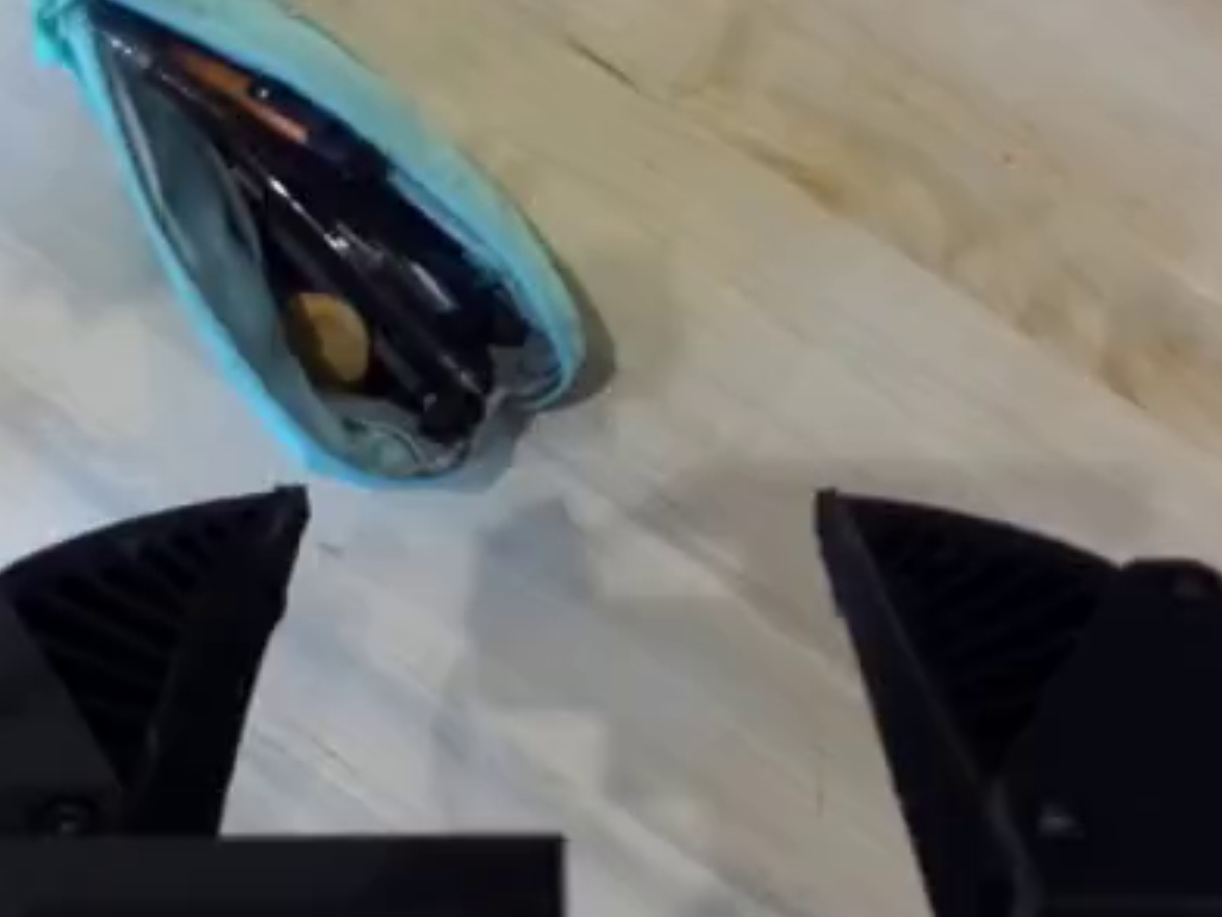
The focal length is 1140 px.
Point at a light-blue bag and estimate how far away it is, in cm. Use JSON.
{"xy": [353, 431], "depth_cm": 37.1}
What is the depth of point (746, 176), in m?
0.427
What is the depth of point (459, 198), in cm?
34.7
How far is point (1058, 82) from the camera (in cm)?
41.8
